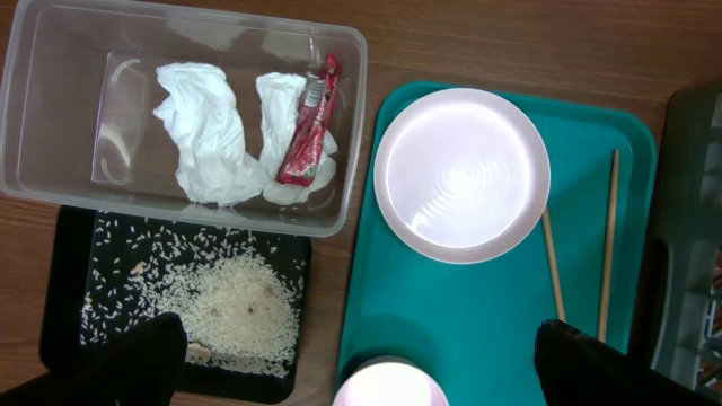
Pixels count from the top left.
> Please give distance of the shallow black rectangular tray at pixel [68, 294] from the crinkled red foil snack wrapper at pixel [307, 134].
[1] 0.148m [2] 0.313m
2
> What's the depth of the shallow black rectangular tray at pixel [68, 294] in this frame?
[1] 0.392m [2] 0.566m
1
> Range to the crinkled red foil snack wrapper at pixel [307, 134]?
[1] 0.543m [2] 0.167m [3] 0.248m [4] 0.367m
4
> How far from the camera would you say the point at [413, 45] is?
[1] 0.411m [2] 0.887m
1
> The point at [510, 275] is how far from the camera?
[1] 0.154m [2] 0.249m [3] 0.402m [4] 0.096m
3
